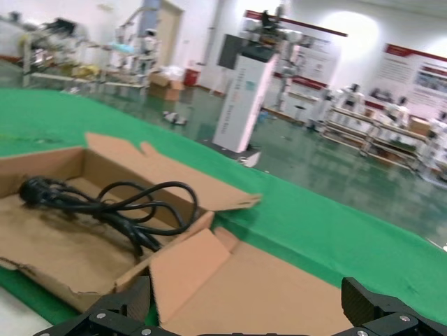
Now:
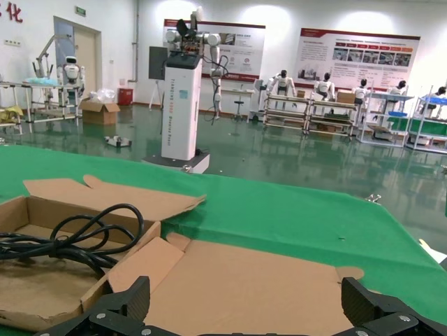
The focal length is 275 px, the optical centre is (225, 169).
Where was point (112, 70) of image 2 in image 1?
[184, 50]
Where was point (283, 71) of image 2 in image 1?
[355, 86]
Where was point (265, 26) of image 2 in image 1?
[347, 35]
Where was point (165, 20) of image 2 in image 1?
[247, 11]
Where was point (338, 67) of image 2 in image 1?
[418, 93]
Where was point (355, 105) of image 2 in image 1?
[426, 138]
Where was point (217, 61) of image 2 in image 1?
[291, 60]
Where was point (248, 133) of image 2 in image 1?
[301, 140]
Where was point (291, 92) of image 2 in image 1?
[358, 108]
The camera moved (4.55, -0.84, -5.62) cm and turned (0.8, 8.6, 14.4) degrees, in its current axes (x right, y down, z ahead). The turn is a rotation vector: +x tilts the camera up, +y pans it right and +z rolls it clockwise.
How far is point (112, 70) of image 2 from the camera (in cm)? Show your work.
Match in image 1: (184, 50)
Lens distortion: small
With the camera's turn undone = (184, 50) rotated by (-0.8, -8.6, -14.4) degrees = (112, 69)
Disparity in y = 69 − 70 = -1 px, too small to triangulate
Estimated depth ≈ 654.7 cm
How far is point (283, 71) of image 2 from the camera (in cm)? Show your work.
Match in image 1: (355, 86)
Lens distortion: small
With the camera's turn undone = (355, 86) rotated by (-0.8, -8.6, -14.4) degrees = (285, 71)
Disparity in x = 285 − 283 = 2 px, too small to triangulate
Estimated depth ≈ 621.0 cm
